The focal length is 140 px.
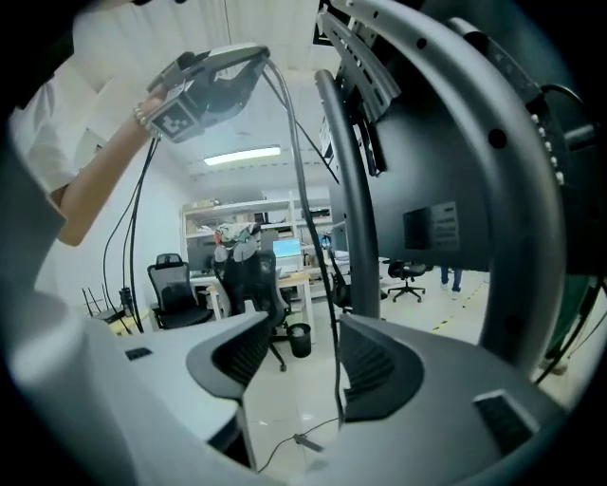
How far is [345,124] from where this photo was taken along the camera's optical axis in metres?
0.221

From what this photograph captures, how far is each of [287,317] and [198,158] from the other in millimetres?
3146

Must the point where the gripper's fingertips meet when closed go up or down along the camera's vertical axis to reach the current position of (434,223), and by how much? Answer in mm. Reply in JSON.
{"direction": "up", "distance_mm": 77}

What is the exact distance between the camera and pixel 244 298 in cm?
99.6

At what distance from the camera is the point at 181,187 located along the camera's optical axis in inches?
82.40

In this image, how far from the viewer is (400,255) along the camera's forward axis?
8.79 inches

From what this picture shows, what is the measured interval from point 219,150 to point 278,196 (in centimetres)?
152.1

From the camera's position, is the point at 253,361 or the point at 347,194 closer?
the point at 253,361

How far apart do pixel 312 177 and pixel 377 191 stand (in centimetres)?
313.5

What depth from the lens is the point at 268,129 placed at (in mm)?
1900

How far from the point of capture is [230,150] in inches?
86.51

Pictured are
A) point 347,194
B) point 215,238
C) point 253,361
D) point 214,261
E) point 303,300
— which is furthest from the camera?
point 303,300

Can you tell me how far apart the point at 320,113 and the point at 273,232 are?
189.7 cm

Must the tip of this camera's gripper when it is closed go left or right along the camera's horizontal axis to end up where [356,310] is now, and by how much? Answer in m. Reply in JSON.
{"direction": "right", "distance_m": 0.094}

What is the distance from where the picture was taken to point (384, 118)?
8.11 inches

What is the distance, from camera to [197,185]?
265.5cm

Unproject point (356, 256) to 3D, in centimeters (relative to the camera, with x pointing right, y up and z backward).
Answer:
(8.2, -2.5, -21.9)

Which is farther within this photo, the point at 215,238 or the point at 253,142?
the point at 253,142

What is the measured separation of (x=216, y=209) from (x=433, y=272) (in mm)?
4757

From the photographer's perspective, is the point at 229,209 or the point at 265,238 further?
the point at 229,209

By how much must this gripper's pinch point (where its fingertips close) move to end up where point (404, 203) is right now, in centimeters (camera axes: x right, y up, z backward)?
(17.3, 11.6, -9.9)

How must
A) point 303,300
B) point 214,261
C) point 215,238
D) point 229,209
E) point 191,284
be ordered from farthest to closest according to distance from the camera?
point 229,209
point 303,300
point 191,284
point 214,261
point 215,238

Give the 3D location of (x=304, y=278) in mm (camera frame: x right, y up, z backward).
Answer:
(3, -350, -1313)

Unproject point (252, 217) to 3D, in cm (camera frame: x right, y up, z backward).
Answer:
(-100.8, 45.7, -266.8)

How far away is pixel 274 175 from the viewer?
295.3 cm

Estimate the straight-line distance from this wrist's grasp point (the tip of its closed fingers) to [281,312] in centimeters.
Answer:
110.2

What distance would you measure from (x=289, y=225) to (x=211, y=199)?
140.7cm
